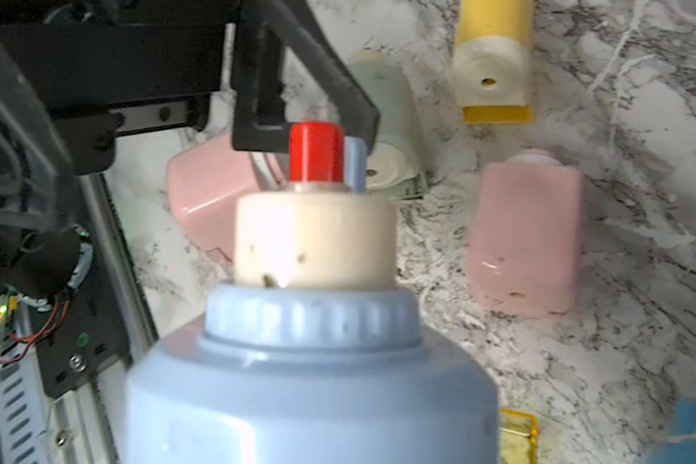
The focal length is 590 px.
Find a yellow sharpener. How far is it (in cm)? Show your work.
Position in the image: (496, 10)
Opposite edges: (454, 46), (530, 45)
Apparent size = √((530 − 454)² + (46 − 45)²) = 76 px
Real size ≈ 4.5 cm
Depth = focal length × real size ÷ apparent size = 590 × 4.5 ÷ 76 = 34.9 cm
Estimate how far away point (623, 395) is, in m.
0.323
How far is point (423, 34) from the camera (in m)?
0.490
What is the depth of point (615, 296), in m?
0.347
